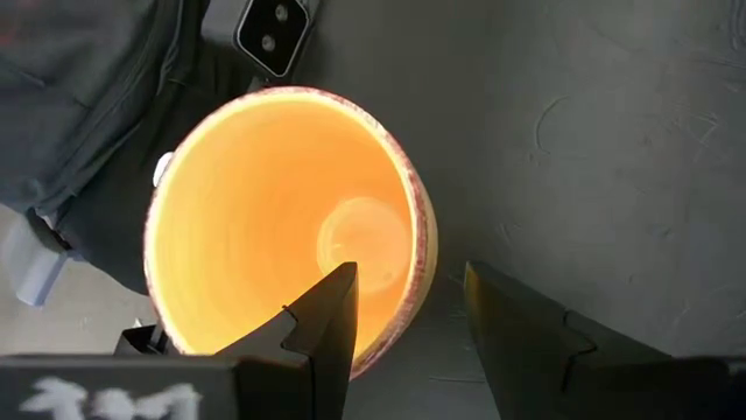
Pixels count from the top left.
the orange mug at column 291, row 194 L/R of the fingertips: Left.
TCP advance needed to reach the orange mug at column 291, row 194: 2.1 inches.
